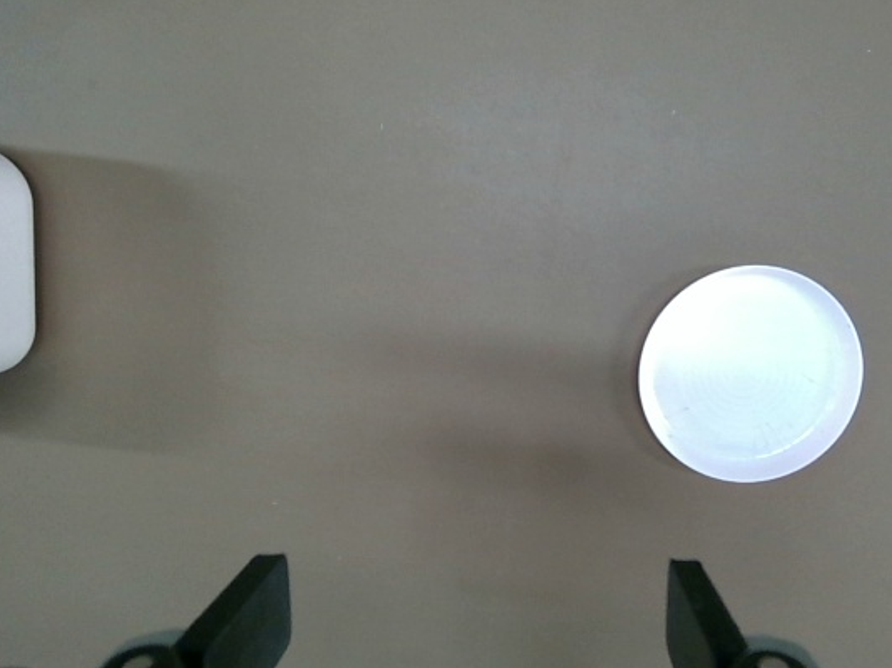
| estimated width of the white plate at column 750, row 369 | 0.185 metres |
